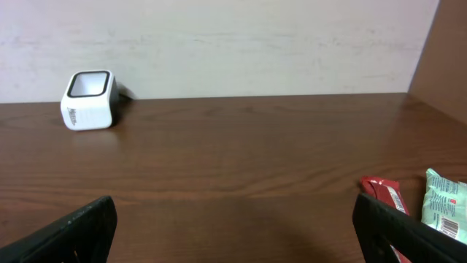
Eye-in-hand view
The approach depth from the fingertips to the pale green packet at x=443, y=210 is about 14.2 cm.
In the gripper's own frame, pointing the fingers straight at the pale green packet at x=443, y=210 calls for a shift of 24.9 cm right and 12.9 cm down.
